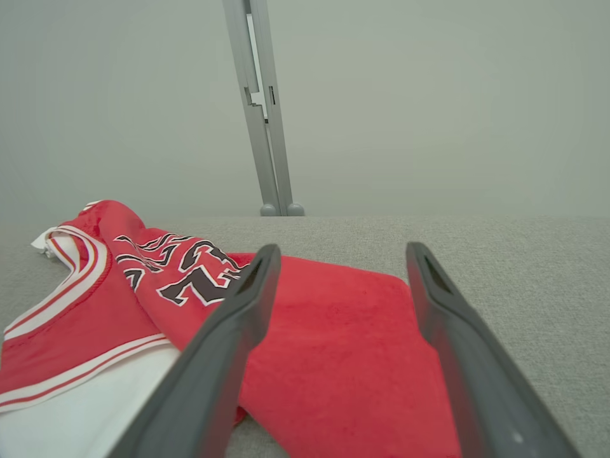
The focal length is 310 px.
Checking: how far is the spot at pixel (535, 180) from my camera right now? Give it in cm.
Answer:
64.1 cm.
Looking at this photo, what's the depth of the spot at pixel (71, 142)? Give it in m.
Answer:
0.782 m.
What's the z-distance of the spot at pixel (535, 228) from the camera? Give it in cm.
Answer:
34.4 cm.
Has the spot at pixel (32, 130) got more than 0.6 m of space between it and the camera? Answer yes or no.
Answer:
Yes.
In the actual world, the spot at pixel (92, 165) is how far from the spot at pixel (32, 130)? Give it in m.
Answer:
0.157 m.
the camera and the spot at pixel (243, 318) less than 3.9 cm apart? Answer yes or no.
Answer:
No.
